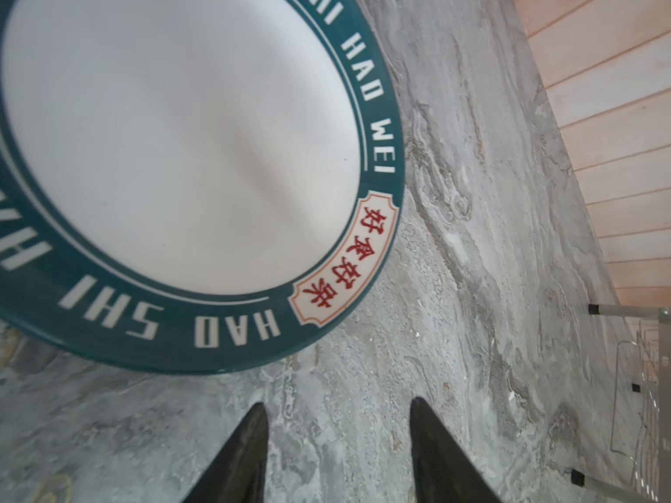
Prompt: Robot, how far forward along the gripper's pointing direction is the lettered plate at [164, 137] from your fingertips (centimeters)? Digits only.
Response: 7

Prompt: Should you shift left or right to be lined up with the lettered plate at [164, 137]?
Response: left

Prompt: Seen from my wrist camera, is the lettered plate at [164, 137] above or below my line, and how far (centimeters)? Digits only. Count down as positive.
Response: -7

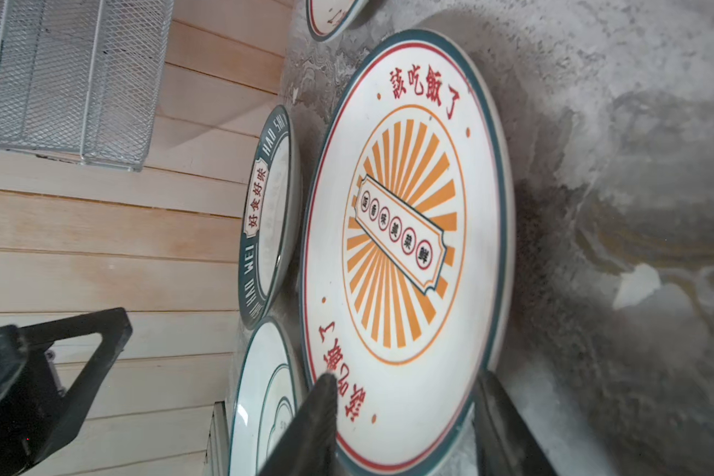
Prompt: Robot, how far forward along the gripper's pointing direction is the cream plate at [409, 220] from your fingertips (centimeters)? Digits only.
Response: 8

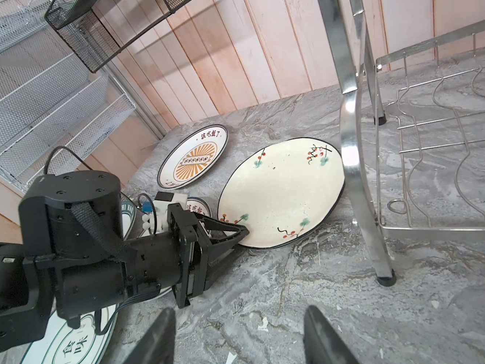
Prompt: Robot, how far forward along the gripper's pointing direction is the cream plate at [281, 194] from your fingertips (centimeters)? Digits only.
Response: 25

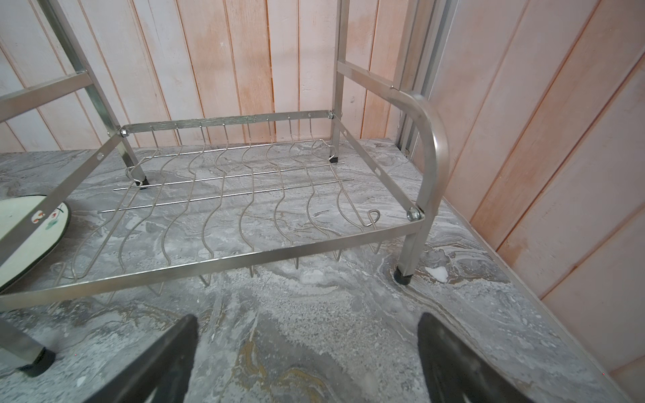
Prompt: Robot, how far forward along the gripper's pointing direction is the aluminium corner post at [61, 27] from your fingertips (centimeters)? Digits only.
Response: 23

